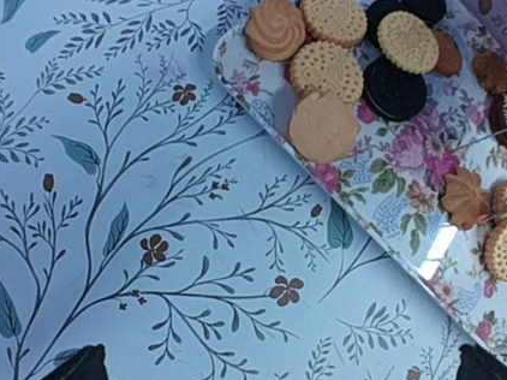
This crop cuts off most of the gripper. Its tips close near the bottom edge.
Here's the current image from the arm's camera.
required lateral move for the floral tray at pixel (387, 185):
Right
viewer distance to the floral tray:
10 inches
